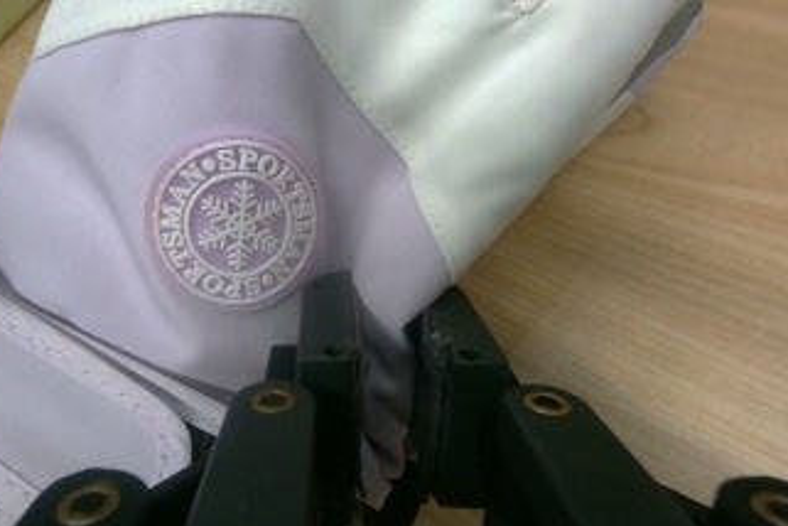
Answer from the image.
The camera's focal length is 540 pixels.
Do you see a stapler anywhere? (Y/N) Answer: N
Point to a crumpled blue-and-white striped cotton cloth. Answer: no crumpled blue-and-white striped cotton cloth visible
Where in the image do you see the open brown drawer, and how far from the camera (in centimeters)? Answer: not found
